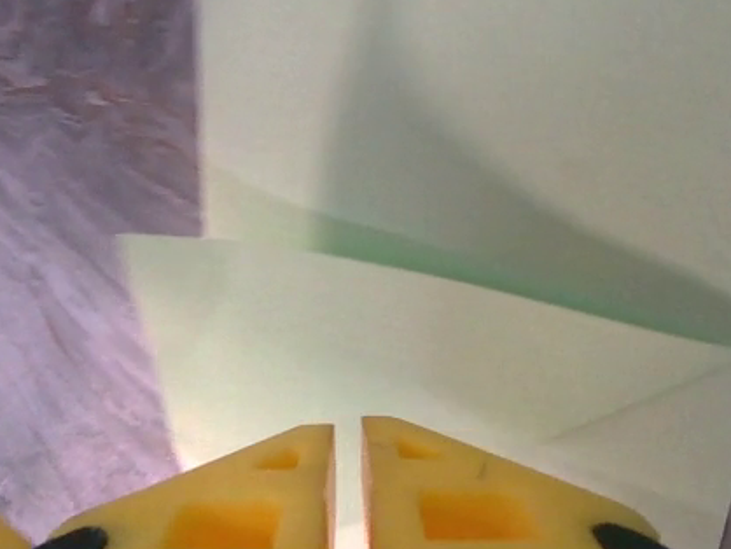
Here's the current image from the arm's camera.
[request] How far in front of the end effector tip, along its axis, is the paper at column 515, row 37?
[reply] 0.02 metres
[request] Distance and direction, both horizontal and vertical, from the gripper's aim to the paper at column 515, row 37?
[reply] right 0.02 metres; up 0.05 metres
